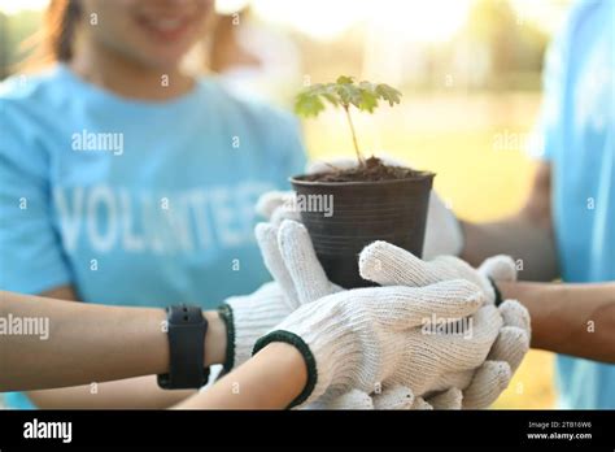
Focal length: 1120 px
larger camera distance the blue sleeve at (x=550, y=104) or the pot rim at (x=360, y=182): blue sleeve
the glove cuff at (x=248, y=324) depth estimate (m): 0.834
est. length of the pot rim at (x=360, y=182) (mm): 104
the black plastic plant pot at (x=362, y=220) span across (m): 0.088
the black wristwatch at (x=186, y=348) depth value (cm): 81.9
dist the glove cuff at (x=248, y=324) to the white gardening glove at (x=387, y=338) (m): 0.122
